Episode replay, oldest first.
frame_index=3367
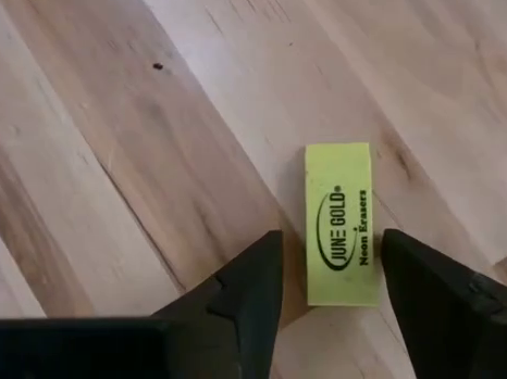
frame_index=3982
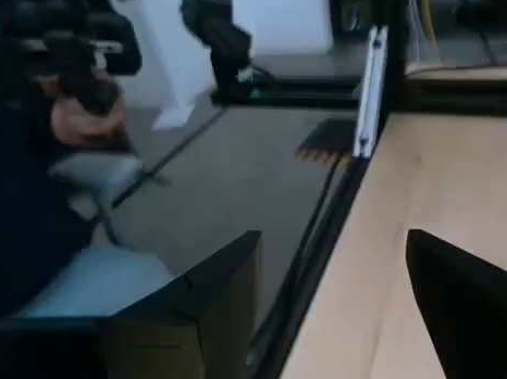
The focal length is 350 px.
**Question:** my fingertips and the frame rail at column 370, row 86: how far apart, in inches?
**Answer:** From the end effector fingertips to the frame rail at column 370, row 86 it is 11.9 inches.

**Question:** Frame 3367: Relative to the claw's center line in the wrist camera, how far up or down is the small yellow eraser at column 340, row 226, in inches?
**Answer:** In the gripper's frame, the small yellow eraser at column 340, row 226 sits relative to its pointing line, up or down, at 0.4 inches up.

